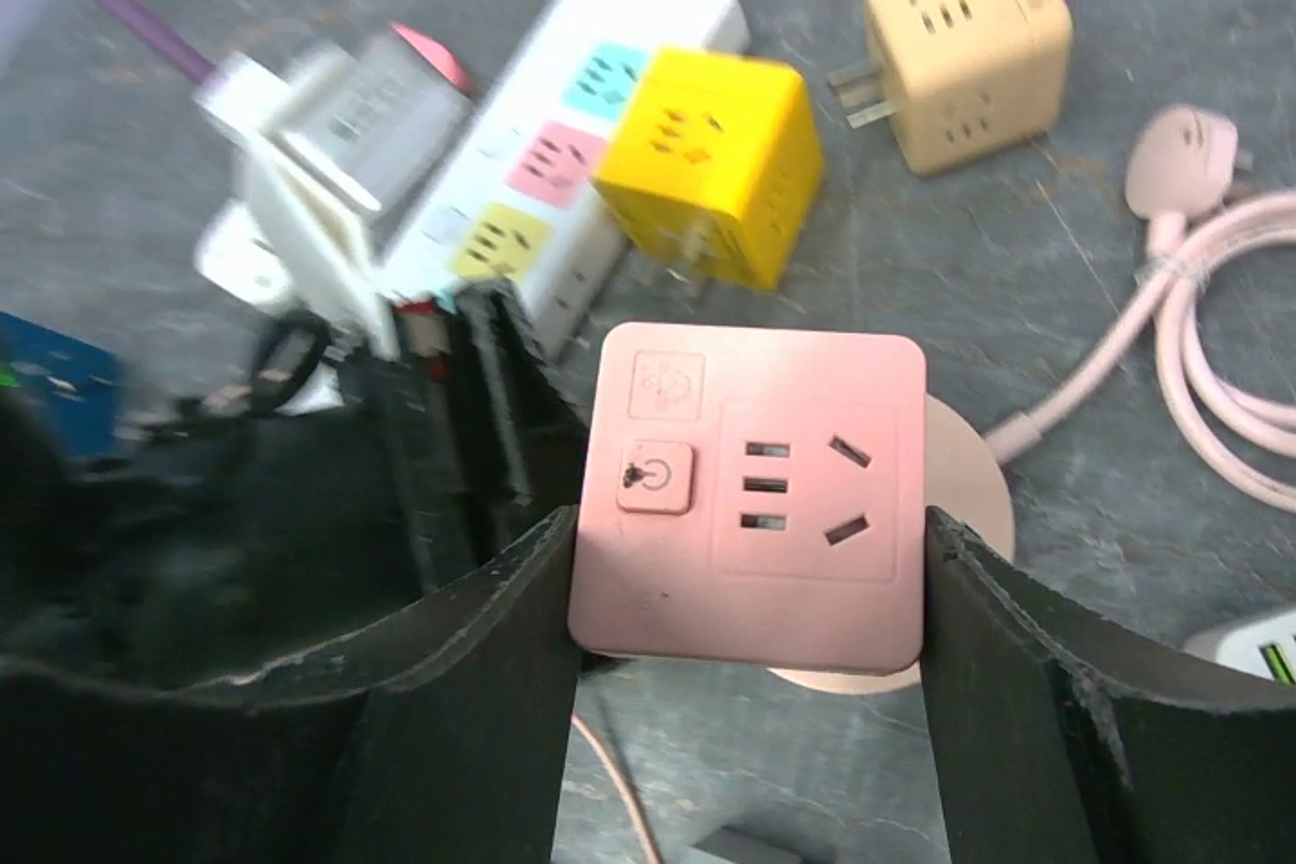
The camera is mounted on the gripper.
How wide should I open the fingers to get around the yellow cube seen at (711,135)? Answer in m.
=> 0.078m.
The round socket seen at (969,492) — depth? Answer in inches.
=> 9.3in.
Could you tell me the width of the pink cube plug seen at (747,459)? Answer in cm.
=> 5.7cm.
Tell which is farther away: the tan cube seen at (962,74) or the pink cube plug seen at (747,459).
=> The tan cube.
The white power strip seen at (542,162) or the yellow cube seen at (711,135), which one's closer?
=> The yellow cube.
